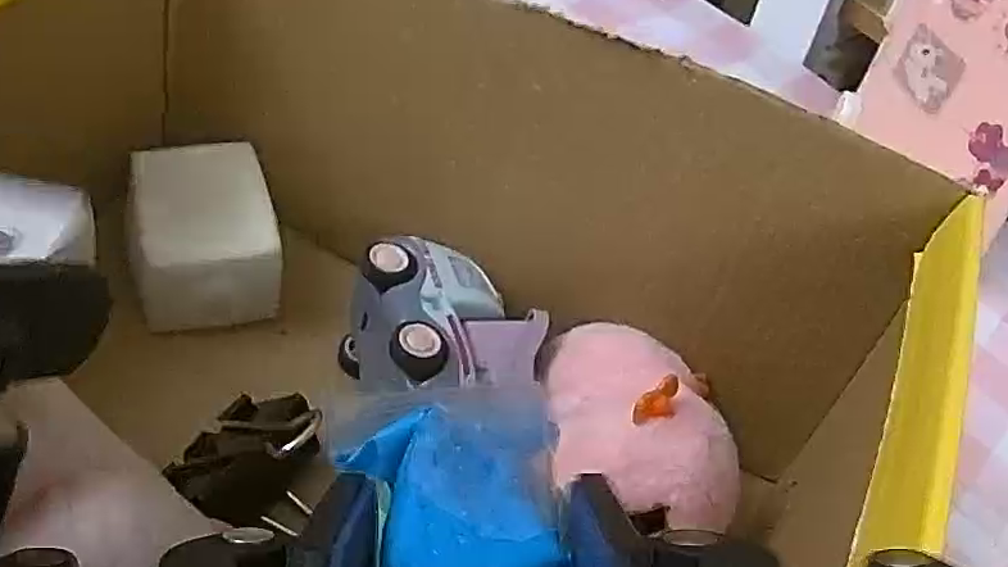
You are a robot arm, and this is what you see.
If the toy car and the white block @ (203,222) swapped places, would the toy car end up farther right in the picture?
no
If you traced a finger across the picture starting from its left side, would it hit the pink plush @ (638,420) after the toy car?
yes
If this photo were rotated 90 degrees clockwise, would the pink plush be below or above the white block @ (203,222)?
below
Would the toy car have a smaller row number than the white block @ (203,222) in an image array where row 0 is the top?
no
For a loop over y counting up from 0 in top-left-origin pixel coordinates, which is reached first, the pink plush or the toy car?
the toy car
